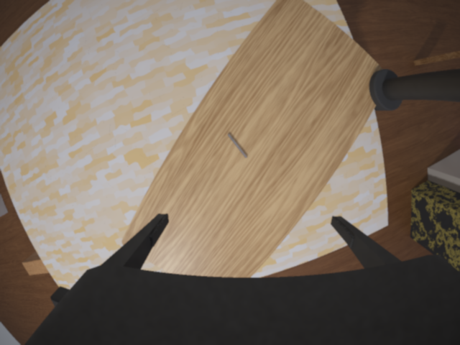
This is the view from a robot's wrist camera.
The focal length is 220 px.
- Point column 369, row 177, relative to the gripper: left side or right side? Answer in a sentence.
- The answer is right.
- Point column 116, row 85, relative to the gripper: left side or right side? Answer in a sentence.
- The answer is left.
- Point column 432, row 94, relative to the gripper: left side or right side? Answer in a sentence.
- The answer is right.
